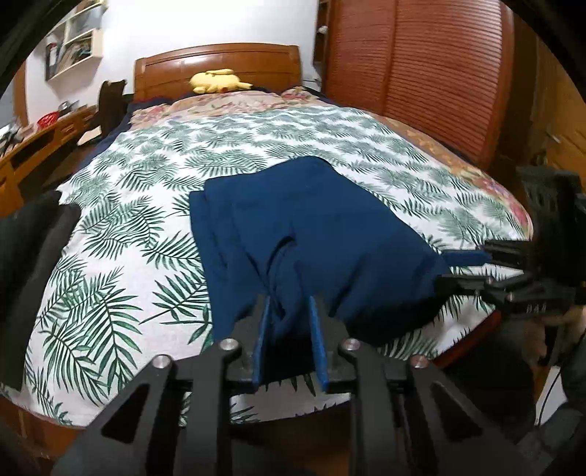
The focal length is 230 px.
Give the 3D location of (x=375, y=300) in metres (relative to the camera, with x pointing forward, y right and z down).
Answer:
(0.140, 0.057, 0.038)

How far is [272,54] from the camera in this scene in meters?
1.416

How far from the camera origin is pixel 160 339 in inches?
5.84

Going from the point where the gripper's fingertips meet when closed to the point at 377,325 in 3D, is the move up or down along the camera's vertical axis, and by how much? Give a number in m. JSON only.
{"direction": "down", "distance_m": 0.025}

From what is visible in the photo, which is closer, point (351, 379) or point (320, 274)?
point (351, 379)

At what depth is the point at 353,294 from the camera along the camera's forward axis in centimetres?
14.2

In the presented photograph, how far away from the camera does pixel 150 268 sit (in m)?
0.217

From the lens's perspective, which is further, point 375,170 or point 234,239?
point 375,170

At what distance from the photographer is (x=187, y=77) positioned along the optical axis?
4.145 feet

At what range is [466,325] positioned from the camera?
0.207 metres

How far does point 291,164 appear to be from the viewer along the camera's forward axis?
317mm

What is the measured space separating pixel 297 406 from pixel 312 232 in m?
0.147

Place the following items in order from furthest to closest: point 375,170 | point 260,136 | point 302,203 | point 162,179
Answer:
point 260,136
point 375,170
point 162,179
point 302,203

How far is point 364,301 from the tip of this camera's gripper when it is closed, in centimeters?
5.0

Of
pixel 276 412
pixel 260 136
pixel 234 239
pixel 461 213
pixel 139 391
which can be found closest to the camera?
pixel 139 391

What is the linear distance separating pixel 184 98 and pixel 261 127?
107.6 centimetres

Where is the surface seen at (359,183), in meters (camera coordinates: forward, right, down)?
(0.429, 0.140, -0.121)

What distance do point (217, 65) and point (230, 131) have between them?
128.0 centimetres

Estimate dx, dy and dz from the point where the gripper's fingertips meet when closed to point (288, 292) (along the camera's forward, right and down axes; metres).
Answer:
(0.010, -0.001, -0.004)

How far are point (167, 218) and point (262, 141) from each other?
1.306ft

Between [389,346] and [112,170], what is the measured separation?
712mm

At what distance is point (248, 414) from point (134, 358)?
0.336 feet

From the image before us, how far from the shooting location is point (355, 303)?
0.139 meters

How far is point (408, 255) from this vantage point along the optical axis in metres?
0.162

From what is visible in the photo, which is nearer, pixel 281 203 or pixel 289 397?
pixel 289 397

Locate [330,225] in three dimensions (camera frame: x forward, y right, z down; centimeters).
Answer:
(19.3, 3.5, -1.6)

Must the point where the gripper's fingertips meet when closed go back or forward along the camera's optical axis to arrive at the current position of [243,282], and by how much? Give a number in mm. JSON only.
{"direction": "forward", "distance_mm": 27}
